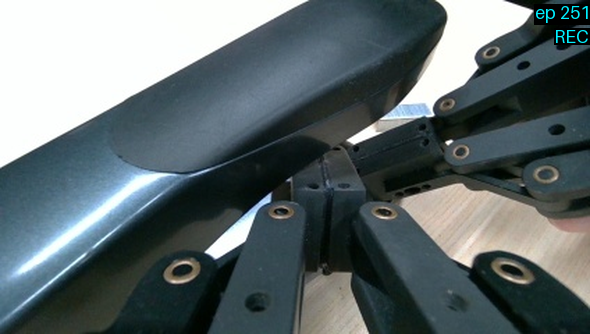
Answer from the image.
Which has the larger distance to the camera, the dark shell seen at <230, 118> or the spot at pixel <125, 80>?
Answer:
Looks like the spot at pixel <125, 80>.
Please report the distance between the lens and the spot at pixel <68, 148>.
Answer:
It's 5.7 centimetres away.
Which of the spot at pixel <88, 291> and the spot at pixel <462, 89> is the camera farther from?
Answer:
The spot at pixel <462, 89> is the farther one.
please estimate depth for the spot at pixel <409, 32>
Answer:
Roughly 7.5 centimetres from the viewpoint.
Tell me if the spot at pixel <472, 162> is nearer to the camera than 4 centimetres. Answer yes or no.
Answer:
no
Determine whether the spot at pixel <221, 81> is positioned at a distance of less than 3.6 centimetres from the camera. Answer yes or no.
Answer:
no
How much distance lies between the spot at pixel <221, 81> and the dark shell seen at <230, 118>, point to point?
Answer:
I'd say 1.1 centimetres.
